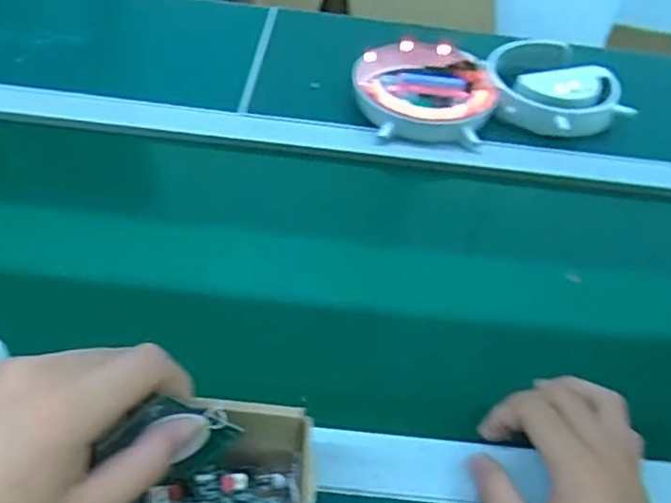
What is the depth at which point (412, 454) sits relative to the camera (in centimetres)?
40.6

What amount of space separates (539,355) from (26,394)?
2.300 ft

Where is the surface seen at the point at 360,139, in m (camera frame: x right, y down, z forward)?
(0.025, -0.114, 0.653)

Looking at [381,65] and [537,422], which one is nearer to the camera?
[537,422]

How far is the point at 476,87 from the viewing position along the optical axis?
0.69 m

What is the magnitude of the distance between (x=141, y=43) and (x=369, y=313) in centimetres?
43.6

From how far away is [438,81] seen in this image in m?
0.67

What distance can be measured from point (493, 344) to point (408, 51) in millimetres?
392

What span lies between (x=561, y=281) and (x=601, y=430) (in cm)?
46.9

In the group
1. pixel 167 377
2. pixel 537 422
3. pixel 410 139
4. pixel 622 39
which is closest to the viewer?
pixel 167 377

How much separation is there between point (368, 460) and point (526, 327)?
48.9 cm

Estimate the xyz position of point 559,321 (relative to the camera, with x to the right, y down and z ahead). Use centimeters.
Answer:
(29.0, 9.0, 81.6)

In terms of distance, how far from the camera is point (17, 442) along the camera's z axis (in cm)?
23.9

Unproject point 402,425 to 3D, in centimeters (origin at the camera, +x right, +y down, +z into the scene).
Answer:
(9.1, 23.5, 85.6)

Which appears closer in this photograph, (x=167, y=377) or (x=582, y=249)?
(x=167, y=377)

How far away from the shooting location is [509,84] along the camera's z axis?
2.273 ft

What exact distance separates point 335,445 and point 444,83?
42.0 centimetres

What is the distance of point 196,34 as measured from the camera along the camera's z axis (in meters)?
0.79

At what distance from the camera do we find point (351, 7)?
1360mm

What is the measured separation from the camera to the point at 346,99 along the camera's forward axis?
693 mm

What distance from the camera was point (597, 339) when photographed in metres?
0.80

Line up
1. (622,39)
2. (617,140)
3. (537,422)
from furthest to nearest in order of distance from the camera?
(622,39) → (617,140) → (537,422)

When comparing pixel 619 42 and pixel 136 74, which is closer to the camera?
pixel 136 74
